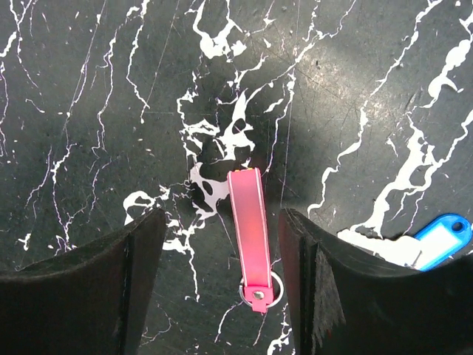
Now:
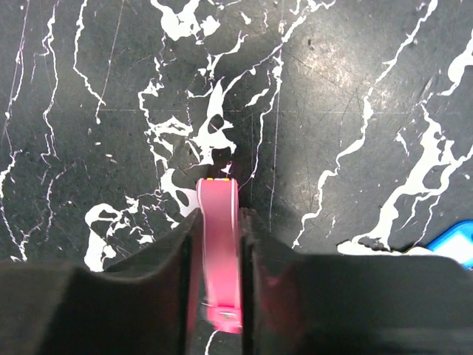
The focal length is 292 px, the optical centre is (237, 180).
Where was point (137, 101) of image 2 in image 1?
[176, 106]
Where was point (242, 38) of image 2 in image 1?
[263, 58]
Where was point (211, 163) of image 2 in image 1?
[233, 158]
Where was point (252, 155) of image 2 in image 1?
[268, 153]
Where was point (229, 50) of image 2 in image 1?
[252, 67]
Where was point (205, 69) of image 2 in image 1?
[233, 81]
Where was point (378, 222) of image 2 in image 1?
[372, 214]
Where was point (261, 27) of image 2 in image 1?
[279, 50]
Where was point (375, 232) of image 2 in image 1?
[370, 222]
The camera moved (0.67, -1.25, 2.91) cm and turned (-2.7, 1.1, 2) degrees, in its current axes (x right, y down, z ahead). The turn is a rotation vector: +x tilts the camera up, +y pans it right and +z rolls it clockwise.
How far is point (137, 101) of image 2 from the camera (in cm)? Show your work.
Match in image 1: (176, 106)
Lens distortion: small
With the camera's turn undone = (176, 106) rotated by (2.7, -1.1, -2) degrees = (166, 93)
Disparity in x = 166 − 137 = 29 px
Pixels from centre = 166 − 237 = -71 px
Depth = (focal length × move right − pixels from centre × move ahead) / disparity = (292 × 0.67 − (-71) × 2.91) / 29 = (195.64 − (-206.61)) / 29 = 402.25 / 29 = 13.9 cm
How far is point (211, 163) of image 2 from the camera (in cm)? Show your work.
Match in image 1: (233, 158)
Lens distortion: small
With the camera's turn undone = (233, 158) rotated by (2.7, -1.1, -2) degrees = (226, 144)
Disparity in y = 144 − 163 = -19 px
Pixels from centre = 144 − 180 = -36 px
Depth = (focal length × move down − pixels from centre × move ahead) / disparity = (292 × (-1.25) − (-36) × 2.91) / (-19) = (-365 − (-104.76)) / (-19) = -260.24 / (-19) = 13.7 cm
